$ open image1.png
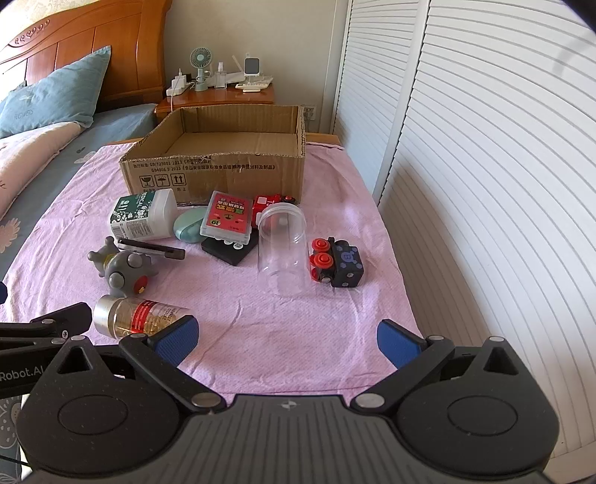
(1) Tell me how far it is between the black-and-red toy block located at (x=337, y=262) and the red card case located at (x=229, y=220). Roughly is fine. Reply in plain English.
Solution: About 129 mm.
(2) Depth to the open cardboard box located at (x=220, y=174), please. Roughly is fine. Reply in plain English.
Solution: Its depth is about 330 mm.
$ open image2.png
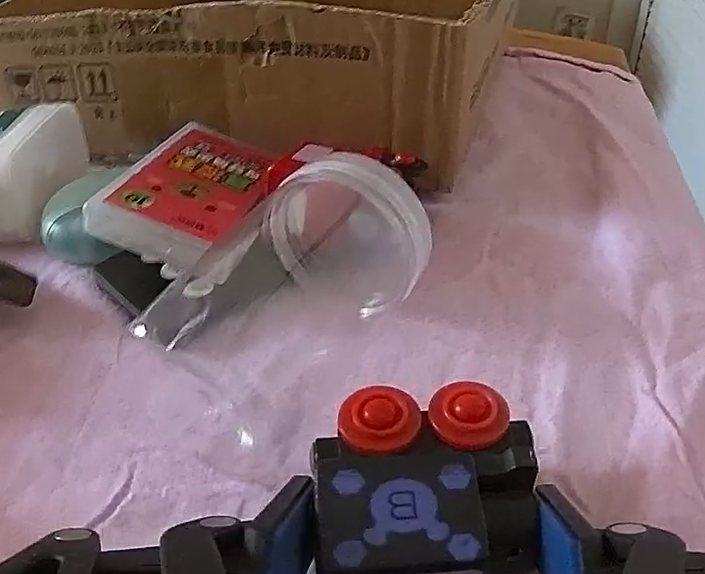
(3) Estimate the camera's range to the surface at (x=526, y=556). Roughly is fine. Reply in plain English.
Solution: 122 mm.
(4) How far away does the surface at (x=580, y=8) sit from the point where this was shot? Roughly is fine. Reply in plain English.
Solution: Estimated at 1233 mm.
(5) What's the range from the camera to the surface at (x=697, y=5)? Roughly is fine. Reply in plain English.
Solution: Approximately 860 mm.
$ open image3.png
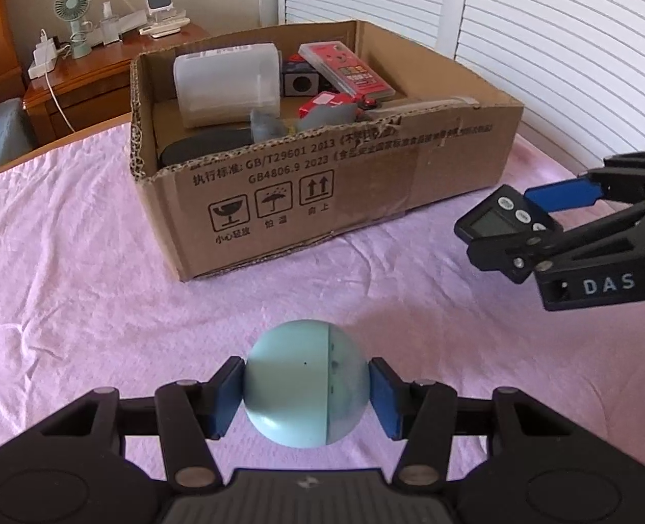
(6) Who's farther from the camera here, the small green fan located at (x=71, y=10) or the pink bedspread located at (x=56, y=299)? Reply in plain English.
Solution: I'd go with the small green fan.
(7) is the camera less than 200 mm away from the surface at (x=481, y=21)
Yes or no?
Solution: no
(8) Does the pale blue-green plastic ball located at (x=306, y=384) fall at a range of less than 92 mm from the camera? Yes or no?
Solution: no
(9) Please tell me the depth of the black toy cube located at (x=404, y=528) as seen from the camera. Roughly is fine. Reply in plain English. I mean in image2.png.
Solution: 117 mm, roughly.
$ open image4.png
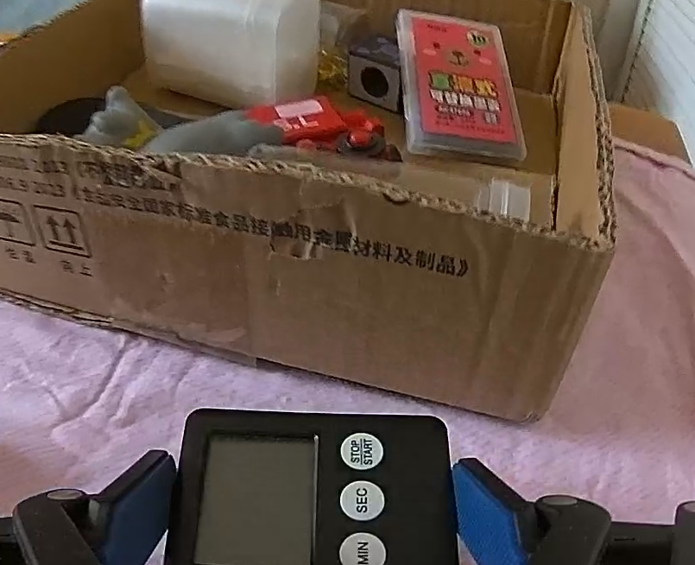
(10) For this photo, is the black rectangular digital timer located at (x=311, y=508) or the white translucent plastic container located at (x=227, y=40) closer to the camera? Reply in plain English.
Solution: The black rectangular digital timer is closer.
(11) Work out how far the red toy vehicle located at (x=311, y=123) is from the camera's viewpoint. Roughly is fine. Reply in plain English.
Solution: It's 242 mm away.
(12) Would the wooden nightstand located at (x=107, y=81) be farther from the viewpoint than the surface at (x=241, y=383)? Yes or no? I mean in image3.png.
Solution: yes
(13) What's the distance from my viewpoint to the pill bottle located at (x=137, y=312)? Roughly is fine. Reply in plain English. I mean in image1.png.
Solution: Maybe 198 mm.
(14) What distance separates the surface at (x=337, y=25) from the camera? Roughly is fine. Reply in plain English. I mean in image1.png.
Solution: The camera is 961 mm from the surface at (x=337, y=25).
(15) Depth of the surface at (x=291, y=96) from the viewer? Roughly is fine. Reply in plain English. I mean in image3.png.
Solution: I'd estimate 339 mm.
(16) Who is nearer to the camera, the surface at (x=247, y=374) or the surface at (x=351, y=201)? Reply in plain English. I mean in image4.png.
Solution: The surface at (x=351, y=201), it seems.
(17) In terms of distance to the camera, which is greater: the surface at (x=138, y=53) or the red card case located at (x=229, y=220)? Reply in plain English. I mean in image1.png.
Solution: Looks like the surface at (x=138, y=53).
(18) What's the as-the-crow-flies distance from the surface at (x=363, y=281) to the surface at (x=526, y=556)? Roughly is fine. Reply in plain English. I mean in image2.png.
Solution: That's roughly 126 mm.
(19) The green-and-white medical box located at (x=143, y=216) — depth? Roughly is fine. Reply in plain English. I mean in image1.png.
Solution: It's roughly 287 mm from the lens.
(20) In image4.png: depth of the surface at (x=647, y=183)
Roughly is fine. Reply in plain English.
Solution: About 314 mm from the camera.
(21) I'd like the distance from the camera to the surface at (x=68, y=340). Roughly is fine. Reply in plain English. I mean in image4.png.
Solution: 214 mm.
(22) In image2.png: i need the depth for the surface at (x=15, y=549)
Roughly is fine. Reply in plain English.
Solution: It's 151 mm away.
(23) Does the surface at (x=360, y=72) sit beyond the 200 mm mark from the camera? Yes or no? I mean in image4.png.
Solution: yes
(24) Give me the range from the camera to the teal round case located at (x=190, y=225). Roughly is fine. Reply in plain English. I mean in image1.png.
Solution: Roughly 308 mm.
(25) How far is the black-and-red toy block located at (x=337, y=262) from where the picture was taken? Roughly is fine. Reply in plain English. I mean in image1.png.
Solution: Close to 274 mm.
